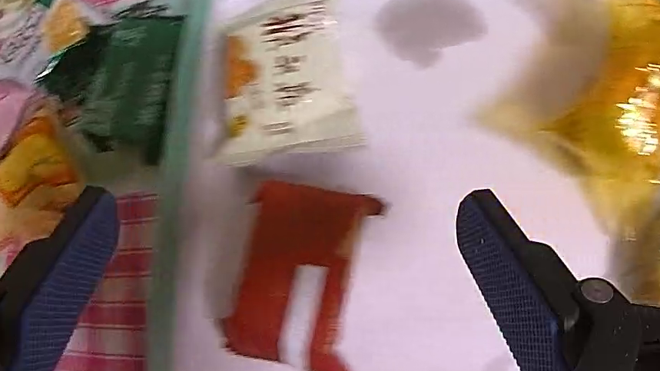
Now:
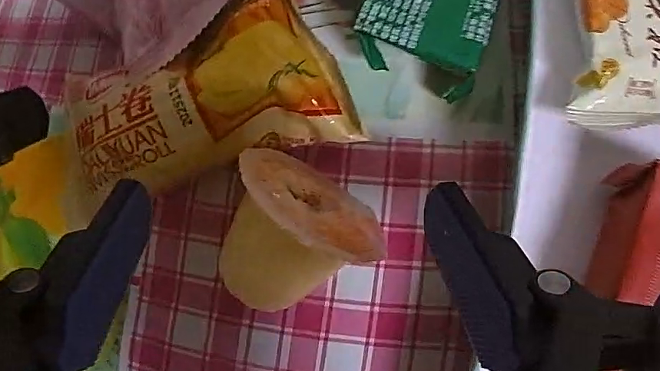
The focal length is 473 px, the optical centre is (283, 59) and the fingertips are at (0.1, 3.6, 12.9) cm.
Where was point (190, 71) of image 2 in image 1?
out of view
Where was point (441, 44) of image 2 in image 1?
[124, 130]
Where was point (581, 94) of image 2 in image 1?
[223, 143]
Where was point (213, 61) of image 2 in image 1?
[3, 162]
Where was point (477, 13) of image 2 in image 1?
[146, 105]
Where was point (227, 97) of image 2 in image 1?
[9, 181]
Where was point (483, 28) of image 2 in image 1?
[150, 114]
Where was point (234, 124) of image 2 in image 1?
[19, 196]
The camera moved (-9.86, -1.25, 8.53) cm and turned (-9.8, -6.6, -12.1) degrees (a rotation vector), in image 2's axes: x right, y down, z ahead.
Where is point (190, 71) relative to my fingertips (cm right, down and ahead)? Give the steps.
Same point in image 1: out of view, so can't triangulate
Depth by eye ≈ 13.4 cm
Right of the camera = (x − centre x) × depth ÷ focal length = (190 − 283) × 13.4 ÷ 473 = -2.6 cm
Down from the camera = (y − centre y) × depth ÷ focal length = (71 − 59) × 13.4 ÷ 473 = 0.3 cm
From the fingertips = (right, down, depth) − fingertips = (-2.6, 0.3, 13.4) − (0.1, 3.6, 12.9) = (-2.7, -3.3, 0.5) cm
Would the fingertips close on that exact spot? no
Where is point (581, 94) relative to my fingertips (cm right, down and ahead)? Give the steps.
Same point in image 1: (223, 143)
Lens distortion: too large to triangulate
Depth by eye ≈ 12.7 cm
Right of the camera ≈ 9.4 cm
Down from the camera ≈ 1.1 cm
From the fingertips = (right, down, depth) − fingertips = (9.4, 1.1, 12.7) − (0.1, 3.6, 12.9) = (9.3, -2.5, -0.2) cm
Would the fingertips close on that exact spot? no
